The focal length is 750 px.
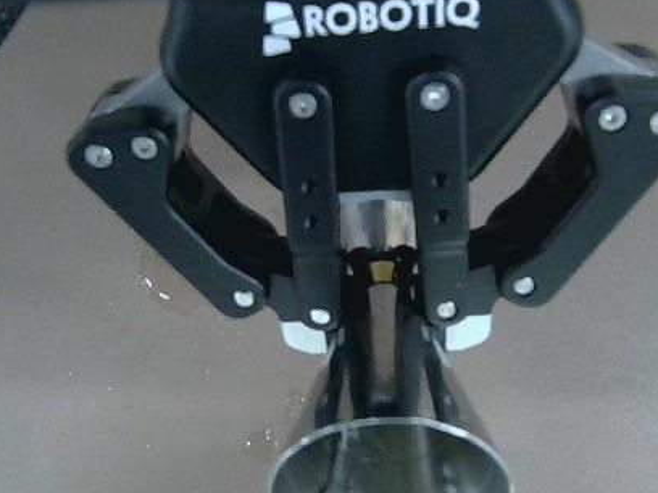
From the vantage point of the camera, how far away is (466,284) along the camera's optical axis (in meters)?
0.155

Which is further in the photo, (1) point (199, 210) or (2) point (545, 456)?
(2) point (545, 456)

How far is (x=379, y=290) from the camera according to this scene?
164mm

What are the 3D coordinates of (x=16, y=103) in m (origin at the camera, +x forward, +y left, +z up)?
(0.320, 0.133, 0.061)

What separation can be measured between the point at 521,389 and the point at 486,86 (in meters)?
0.211

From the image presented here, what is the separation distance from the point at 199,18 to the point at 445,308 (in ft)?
0.249

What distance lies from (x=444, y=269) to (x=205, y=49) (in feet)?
0.206

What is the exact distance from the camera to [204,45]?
13.2 cm

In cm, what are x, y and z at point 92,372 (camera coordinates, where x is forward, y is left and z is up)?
(32.2, 10.2, -5.5)

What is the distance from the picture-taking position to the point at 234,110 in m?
0.139

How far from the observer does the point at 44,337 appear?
1.057 ft

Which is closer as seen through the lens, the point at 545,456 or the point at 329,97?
the point at 329,97

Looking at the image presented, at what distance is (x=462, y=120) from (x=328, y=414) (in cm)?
5.7

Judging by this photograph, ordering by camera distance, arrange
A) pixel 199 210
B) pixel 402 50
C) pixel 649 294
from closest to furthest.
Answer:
1. pixel 402 50
2. pixel 199 210
3. pixel 649 294

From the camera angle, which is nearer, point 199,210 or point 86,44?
point 199,210

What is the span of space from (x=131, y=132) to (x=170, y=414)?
8.15 inches

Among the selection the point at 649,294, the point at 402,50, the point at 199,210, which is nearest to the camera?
the point at 402,50

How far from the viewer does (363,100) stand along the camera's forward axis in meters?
0.136

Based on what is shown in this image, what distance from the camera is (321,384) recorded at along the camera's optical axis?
0.483 ft

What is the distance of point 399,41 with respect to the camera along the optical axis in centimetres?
12.9

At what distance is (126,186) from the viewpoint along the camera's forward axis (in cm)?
14.6

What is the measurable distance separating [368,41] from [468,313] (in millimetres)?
63

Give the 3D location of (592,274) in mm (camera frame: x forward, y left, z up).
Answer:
(314, -111, -12)
